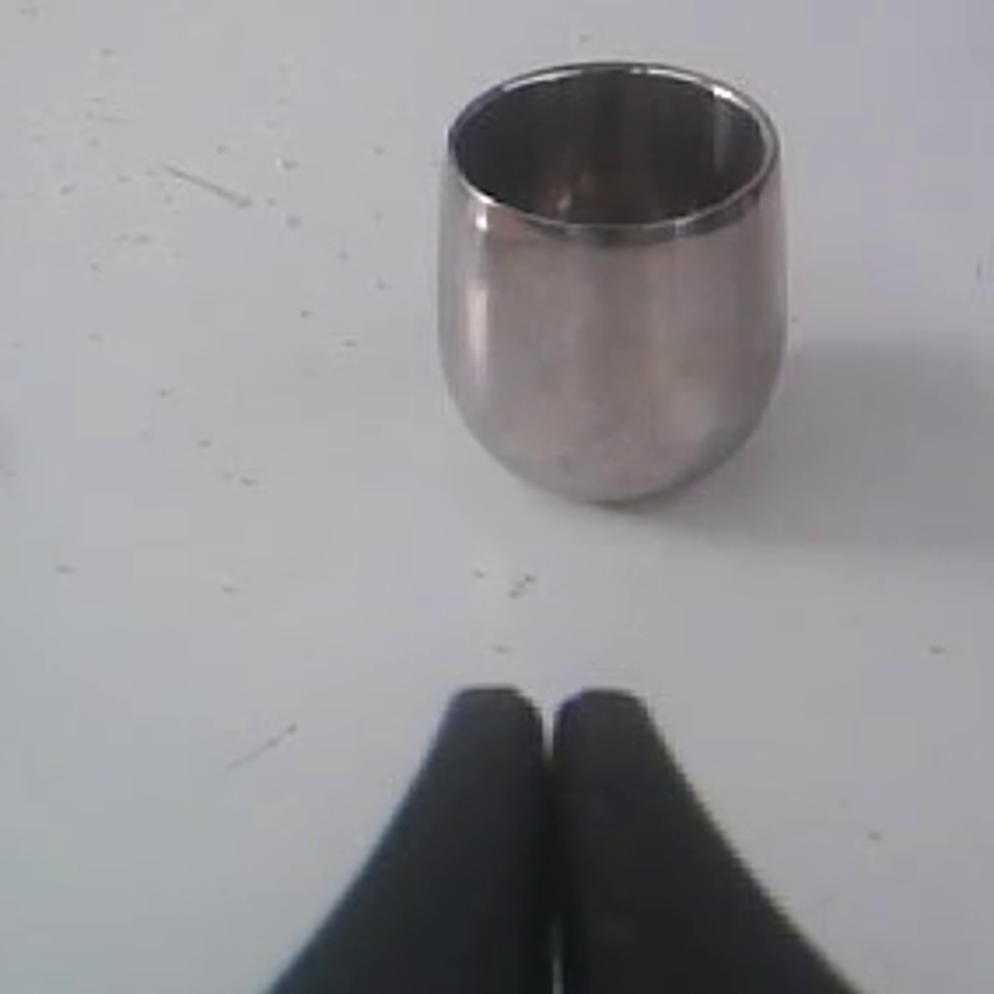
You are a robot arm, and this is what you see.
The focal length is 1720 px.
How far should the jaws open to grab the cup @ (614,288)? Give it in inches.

2.7 in.

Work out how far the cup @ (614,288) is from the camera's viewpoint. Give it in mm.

322 mm.

